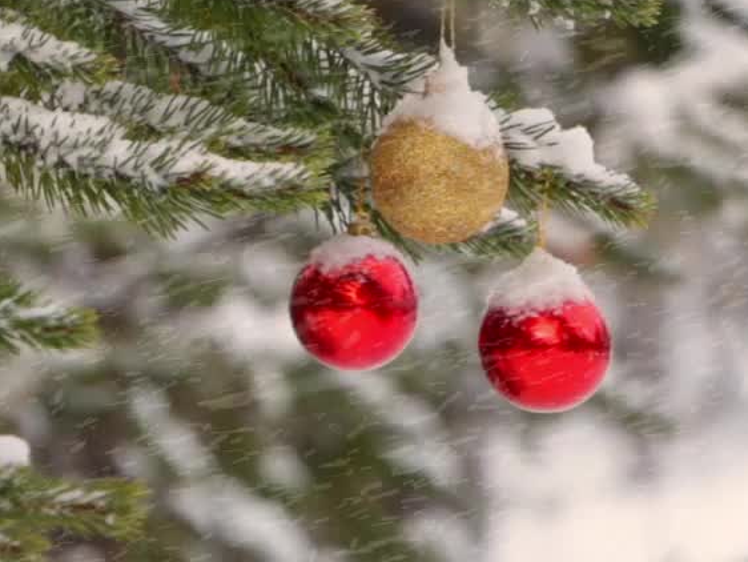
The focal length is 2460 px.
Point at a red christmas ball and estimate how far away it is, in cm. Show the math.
Location: (545, 337)
Opposite edges: (534, 252), (551, 410)
Size in the image = sqrt((551 - 534)^2 + (410 - 252)^2) = 159 px
Physical size ≈ 7.2 cm
Distance from the camera = focal length * physical size / size in the image = 2460 * 7.2 / 159 = 111.4 cm
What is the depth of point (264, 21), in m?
0.901
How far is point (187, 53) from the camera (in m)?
1.023
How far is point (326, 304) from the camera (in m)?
1.106
